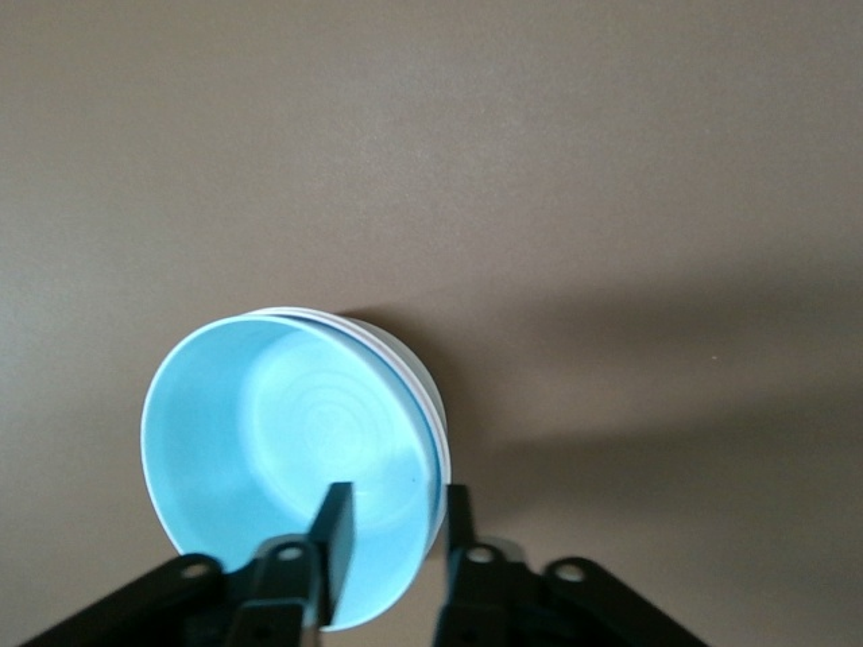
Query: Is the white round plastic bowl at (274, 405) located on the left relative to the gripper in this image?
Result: yes
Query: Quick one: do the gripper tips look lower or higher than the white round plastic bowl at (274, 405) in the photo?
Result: lower
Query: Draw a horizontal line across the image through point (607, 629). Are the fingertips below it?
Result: no
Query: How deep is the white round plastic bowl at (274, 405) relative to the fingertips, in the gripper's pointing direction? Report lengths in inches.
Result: 2.9
